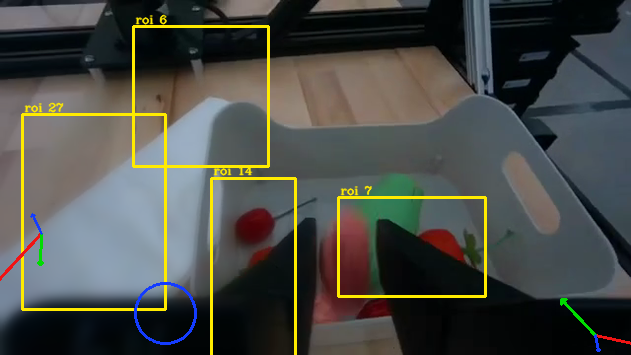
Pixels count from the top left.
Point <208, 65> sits 379mm from the camera.
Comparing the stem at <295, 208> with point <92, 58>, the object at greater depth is point <92, 58>.
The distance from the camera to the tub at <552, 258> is 180mm.
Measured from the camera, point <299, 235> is 91mm away.
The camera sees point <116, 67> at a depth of 341mm.
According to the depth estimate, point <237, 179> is 222mm from the camera.
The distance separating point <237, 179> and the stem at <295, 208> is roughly 49mm.
